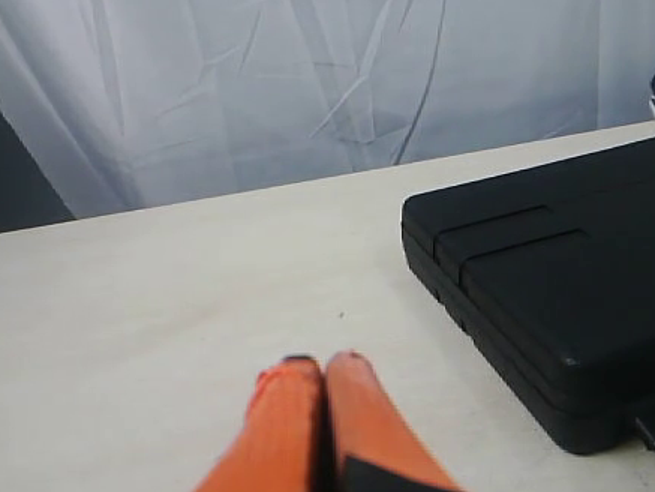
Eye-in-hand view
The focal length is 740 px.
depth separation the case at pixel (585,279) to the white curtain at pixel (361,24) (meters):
0.30
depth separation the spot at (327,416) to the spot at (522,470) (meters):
0.29
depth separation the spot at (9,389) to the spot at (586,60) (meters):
0.28
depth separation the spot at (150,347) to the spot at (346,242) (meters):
0.10
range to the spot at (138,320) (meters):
0.54
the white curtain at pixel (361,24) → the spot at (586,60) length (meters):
0.24
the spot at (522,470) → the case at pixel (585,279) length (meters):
0.11
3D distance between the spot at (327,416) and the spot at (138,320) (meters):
0.46
